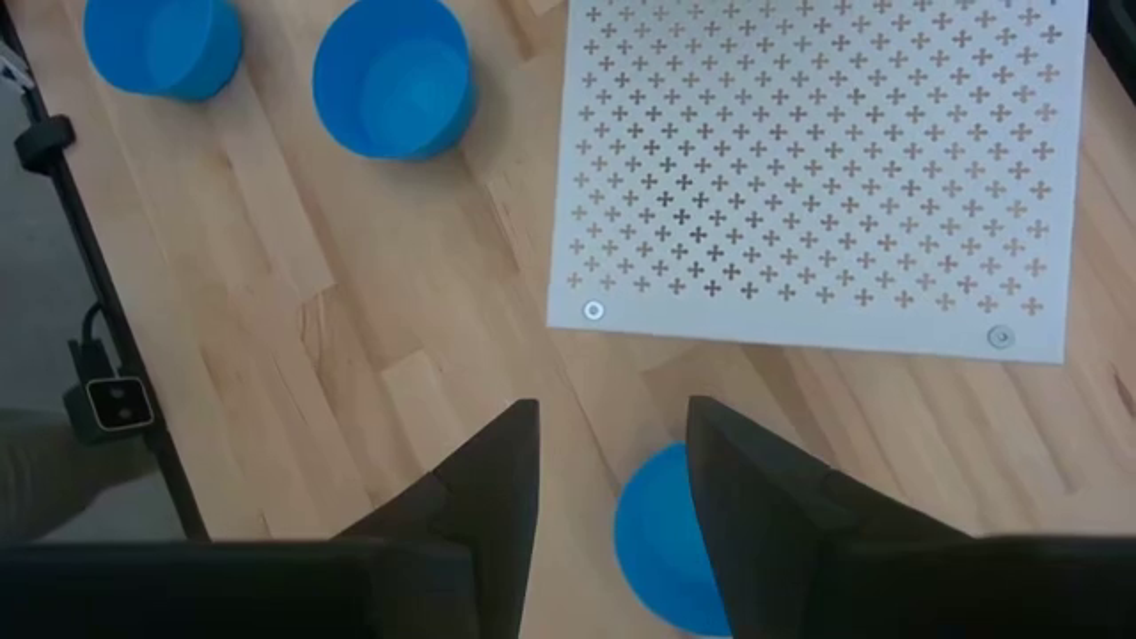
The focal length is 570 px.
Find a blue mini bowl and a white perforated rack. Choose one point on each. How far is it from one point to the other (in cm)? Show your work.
Blue mini bowl: at (164, 43), depth ~ 48.2 cm
White perforated rack: at (819, 189), depth ~ 25.2 cm
Gap across the image ~ 48.7 cm
Depth gap = 48.2 - 25.2 = 23.0 cm
Total distance = sqrt(gap across the image**2 + depth gap**2) = sqrt(48.7**2 + 23.0**2) = 53.9 cm
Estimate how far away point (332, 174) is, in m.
0.454
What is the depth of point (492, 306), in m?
0.424
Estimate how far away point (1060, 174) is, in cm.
23.2
